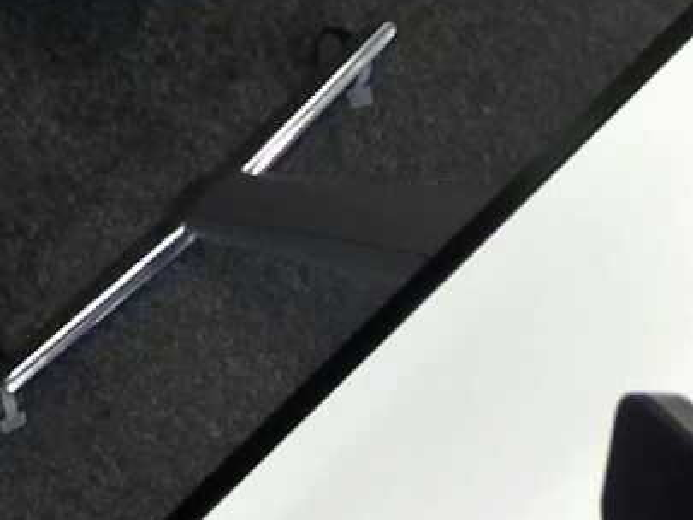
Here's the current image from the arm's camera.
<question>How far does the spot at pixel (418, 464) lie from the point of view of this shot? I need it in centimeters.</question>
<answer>About 61.4 centimeters from the camera.</answer>
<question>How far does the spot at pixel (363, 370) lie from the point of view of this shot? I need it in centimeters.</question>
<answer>About 59.1 centimeters from the camera.</answer>
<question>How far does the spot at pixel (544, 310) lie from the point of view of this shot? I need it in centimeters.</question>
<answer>About 64.3 centimeters from the camera.</answer>
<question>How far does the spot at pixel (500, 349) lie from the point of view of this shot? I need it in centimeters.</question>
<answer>About 63.2 centimeters from the camera.</answer>
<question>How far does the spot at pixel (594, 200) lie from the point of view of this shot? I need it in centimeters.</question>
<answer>About 65.1 centimeters from the camera.</answer>
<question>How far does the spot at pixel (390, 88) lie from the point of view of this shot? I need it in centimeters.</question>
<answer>About 145.0 centimeters from the camera.</answer>
